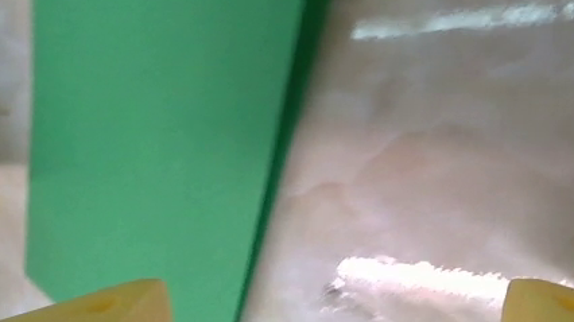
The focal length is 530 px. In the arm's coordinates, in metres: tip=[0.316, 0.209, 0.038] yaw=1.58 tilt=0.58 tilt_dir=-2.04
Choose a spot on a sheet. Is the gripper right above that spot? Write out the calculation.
Sheet: pixel (173, 45)
Going straight down, the gripper lands at: (402, 240)
Gap right in the image ~ -0.064 m
Gap up in the image ~ 0.041 m
Image right, in the arm's axes = (cos(yaw), sin(yaw)) = (cos(1.58), sin(1.58)) = (-0.009, 1.000)
Image up, in the arm's axes = (-sin(yaw), cos(yaw)) = (-1.000, -0.009)
Move = gap right * image right + gap up * image up = -0.064 * (-0.009, 1.000) + 0.041 * (-1.000, -0.009) = (-0.040, -0.064) m
New position = tip + move = (0.316, 0.209) + (-0.040, -0.064) = (0.276, 0.145) m
Distance to move = sqrt((-0.040)**2 + (-0.064)**2) = 0.075 m
Lined up (within 0.02 m)? 0.075 >= 0.02, so no
